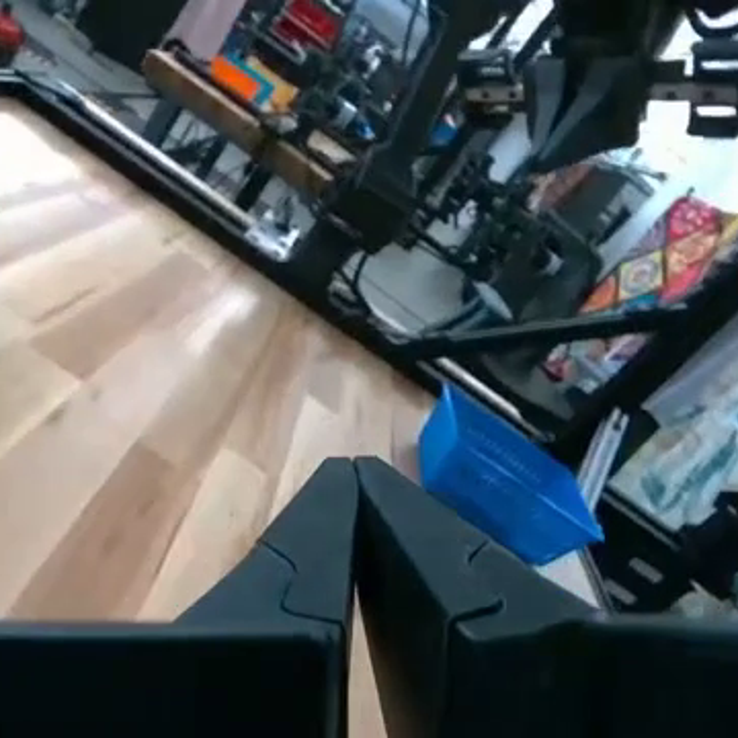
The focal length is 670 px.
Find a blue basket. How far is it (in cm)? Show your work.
Position in the image: (490, 472)
Opposite edges: (424, 424), (583, 544)
Size in pixels = √((583 − 424)² + (544 − 424)²) = 199 px
Real size ≈ 16.0 cm
Depth = focal length × real size / size in pixels = 670 × 16.0 / 199 = 53.9 cm
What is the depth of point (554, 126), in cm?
41.5
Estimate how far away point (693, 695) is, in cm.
3.6
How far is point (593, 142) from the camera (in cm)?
41.6
